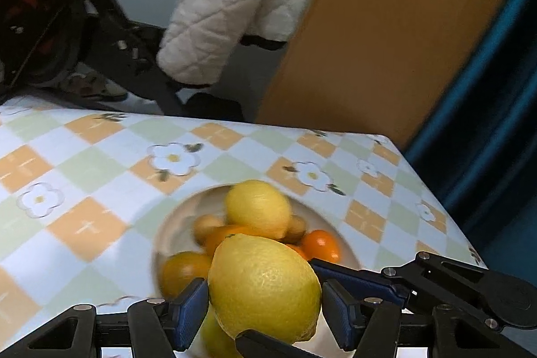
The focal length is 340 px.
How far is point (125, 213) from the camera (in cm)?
28.9
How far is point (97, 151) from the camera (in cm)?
32.7
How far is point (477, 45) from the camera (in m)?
0.486
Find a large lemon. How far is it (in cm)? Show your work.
Pixel: (253, 204)
Edges: (227, 194), (290, 219)
Size in the image = √((290 − 227)² + (219 − 194)²) = 68 px
True size ≈ 5.9 cm
Distance = focal length × true size ÷ size in the image = 340 × 5.9 ÷ 68 = 29.5 cm
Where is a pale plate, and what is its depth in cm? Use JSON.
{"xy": [173, 238], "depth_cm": 27.6}
